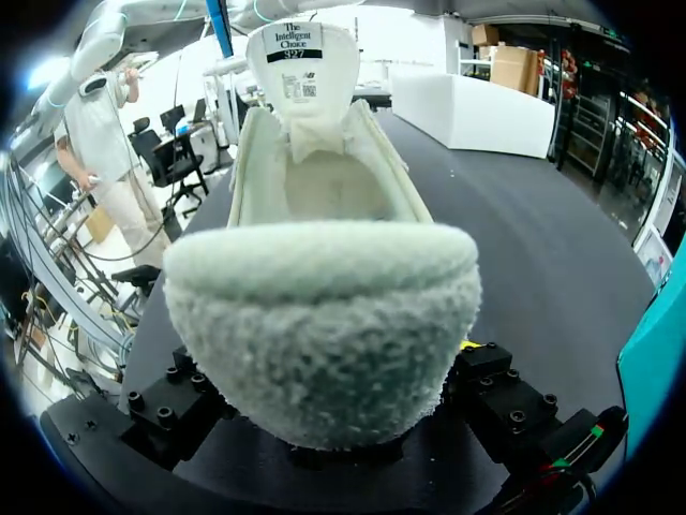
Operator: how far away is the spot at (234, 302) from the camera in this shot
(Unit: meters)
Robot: Close to 0.041 meters.
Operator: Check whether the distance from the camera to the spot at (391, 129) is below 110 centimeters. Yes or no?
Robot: Yes
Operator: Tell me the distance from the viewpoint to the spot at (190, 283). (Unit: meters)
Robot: Somewhere near 0.041 meters.
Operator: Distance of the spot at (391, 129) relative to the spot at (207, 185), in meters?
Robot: Close to 1.771 meters.
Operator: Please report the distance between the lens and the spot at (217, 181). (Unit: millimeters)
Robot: Somewhere near 1631 millimeters.
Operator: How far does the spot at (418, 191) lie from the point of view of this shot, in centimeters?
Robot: It's about 24.0 centimeters away.
